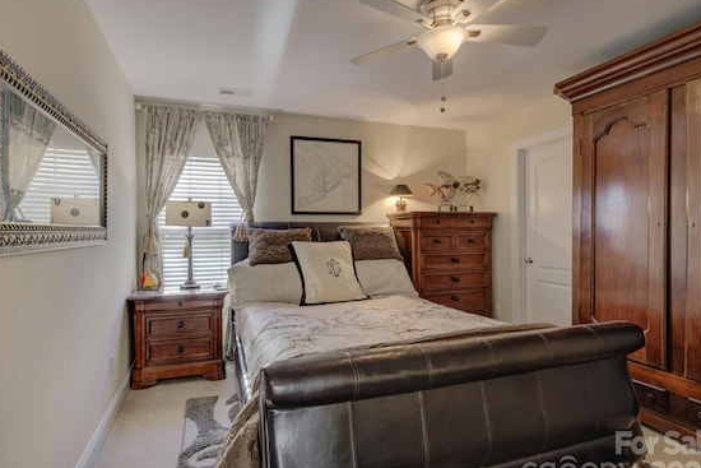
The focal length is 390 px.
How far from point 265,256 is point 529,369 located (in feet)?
7.32

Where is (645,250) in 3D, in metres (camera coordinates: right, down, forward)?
(1.80, 0.10, 2.42)

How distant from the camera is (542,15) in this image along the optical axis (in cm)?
230

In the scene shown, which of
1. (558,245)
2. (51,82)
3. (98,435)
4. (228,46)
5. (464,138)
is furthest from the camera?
(464,138)

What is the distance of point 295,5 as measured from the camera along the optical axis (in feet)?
6.96

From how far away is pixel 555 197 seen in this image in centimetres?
375

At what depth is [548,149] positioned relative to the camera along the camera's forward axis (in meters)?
3.82

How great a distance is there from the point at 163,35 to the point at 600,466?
3274 mm

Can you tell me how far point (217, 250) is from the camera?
3890 millimetres

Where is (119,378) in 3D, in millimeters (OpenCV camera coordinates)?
(-1651, 1027, 2719)

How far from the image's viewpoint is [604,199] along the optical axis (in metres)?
2.67

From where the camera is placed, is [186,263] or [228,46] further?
[186,263]

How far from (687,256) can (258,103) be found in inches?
136

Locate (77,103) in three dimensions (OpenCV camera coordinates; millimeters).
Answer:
(-1361, -647, 1889)

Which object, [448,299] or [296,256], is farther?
[448,299]

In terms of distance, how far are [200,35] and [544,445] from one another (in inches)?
112

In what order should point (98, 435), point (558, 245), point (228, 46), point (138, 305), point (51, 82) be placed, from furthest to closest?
point (558, 245)
point (138, 305)
point (228, 46)
point (98, 435)
point (51, 82)

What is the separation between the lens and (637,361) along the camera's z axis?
2.51 meters

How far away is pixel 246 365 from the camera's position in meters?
2.25

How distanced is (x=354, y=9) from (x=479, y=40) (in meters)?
0.71

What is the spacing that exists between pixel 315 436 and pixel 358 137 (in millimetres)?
3561

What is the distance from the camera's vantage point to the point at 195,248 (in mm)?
3808

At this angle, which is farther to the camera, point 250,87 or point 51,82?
point 250,87
